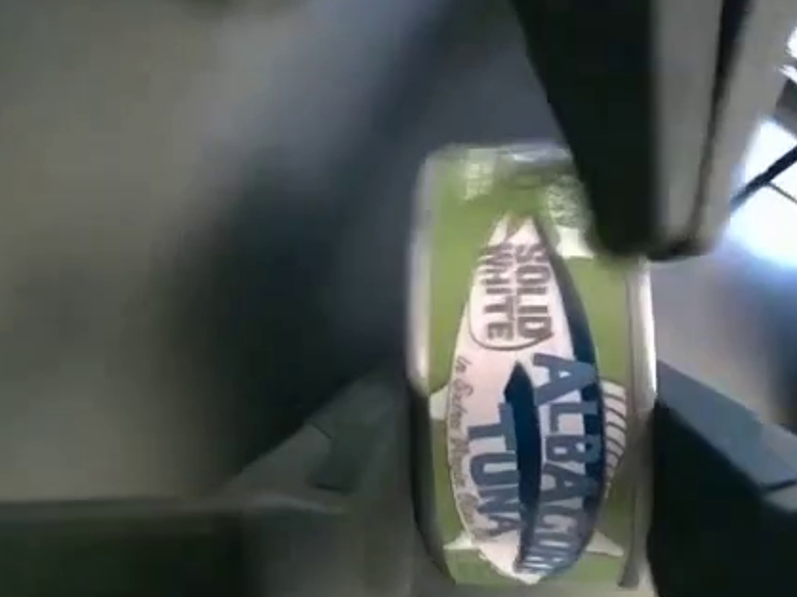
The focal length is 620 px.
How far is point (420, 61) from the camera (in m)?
0.244
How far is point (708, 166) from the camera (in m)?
0.080
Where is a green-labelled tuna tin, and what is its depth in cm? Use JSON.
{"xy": [529, 308], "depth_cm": 8.5}
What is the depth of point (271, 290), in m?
0.155
